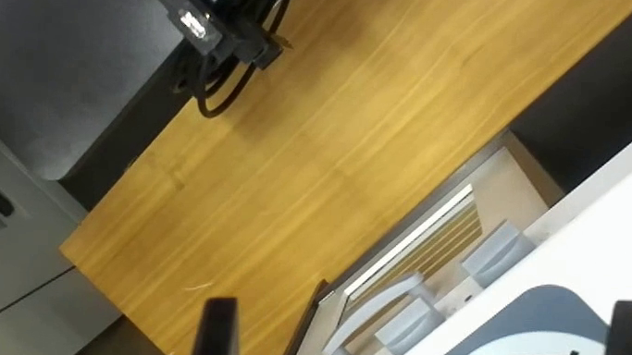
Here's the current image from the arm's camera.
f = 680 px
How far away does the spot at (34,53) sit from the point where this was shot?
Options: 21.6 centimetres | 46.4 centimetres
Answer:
46.4 centimetres
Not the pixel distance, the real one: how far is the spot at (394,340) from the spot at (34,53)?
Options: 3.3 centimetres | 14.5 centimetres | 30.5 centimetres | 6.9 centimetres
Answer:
30.5 centimetres
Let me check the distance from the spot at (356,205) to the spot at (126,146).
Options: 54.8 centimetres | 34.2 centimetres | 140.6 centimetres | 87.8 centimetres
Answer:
54.8 centimetres
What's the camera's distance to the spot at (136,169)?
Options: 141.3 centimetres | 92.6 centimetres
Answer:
92.6 centimetres
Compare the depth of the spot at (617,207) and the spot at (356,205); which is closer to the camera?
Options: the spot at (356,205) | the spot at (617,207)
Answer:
the spot at (617,207)
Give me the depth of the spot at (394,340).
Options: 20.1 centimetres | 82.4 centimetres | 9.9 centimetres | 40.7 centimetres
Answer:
40.7 centimetres
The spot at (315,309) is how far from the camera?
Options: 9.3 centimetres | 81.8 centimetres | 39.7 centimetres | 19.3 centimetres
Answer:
81.8 centimetres
